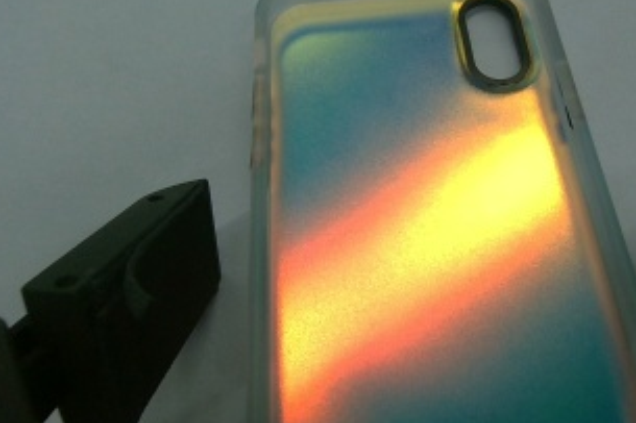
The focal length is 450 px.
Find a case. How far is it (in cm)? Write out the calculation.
Location: (432, 201)
Opposite edges: (253, 198), (609, 198)
Size in the image = 609 - 253 = 356 px
Real size ~ 8.2 cm
Distance from the camera = focal length * real size / size in the image = 450 * 8.2 / 356 = 10.4 cm
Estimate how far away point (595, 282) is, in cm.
9.5
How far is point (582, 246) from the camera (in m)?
0.098
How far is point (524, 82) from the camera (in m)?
0.116
